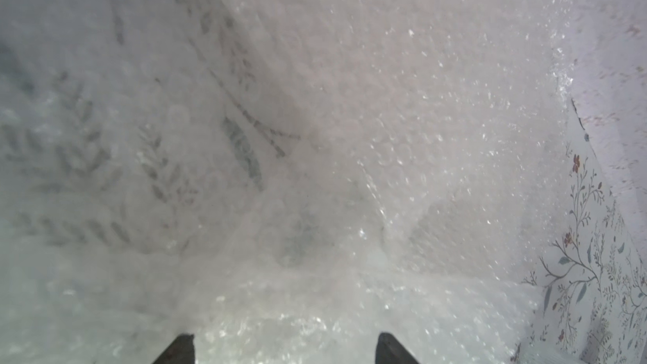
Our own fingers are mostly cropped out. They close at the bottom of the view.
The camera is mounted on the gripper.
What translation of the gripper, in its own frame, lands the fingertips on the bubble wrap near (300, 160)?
0.3 cm right, 4.9 cm up, 4.9 cm forward
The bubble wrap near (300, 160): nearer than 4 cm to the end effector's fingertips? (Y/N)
N
